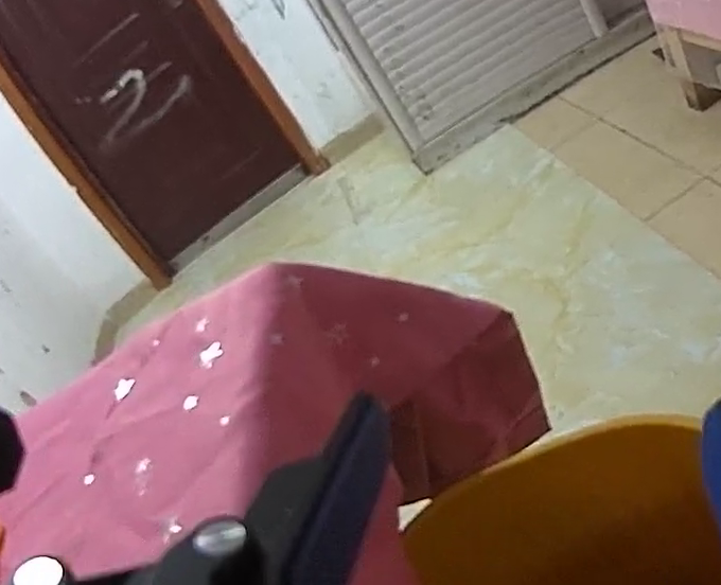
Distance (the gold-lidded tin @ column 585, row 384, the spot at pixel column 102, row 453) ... not found
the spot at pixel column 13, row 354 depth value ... 2.01 meters
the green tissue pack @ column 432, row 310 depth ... can't see any green tissue pack
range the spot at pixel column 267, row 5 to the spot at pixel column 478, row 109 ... 0.93 meters
